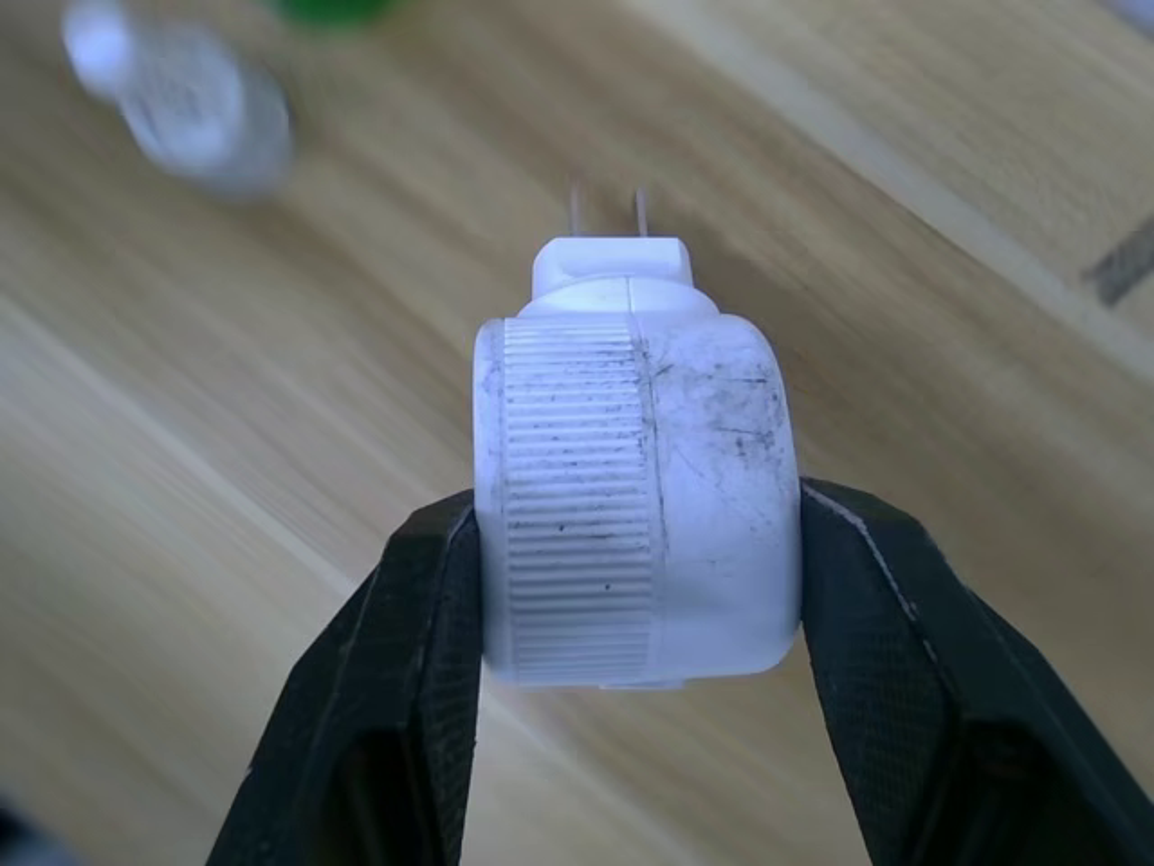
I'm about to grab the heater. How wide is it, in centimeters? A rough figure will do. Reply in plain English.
The heater is roughly 4 cm across.
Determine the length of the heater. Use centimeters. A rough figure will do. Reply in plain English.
The true length of the heater, not its pixel size, is 7 cm.
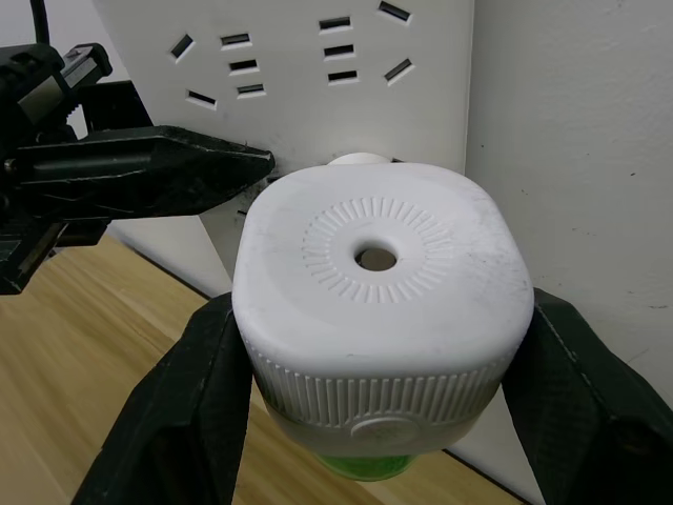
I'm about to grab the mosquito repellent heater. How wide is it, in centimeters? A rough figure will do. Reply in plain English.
The mosquito repellent heater is roughly 5 cm across.
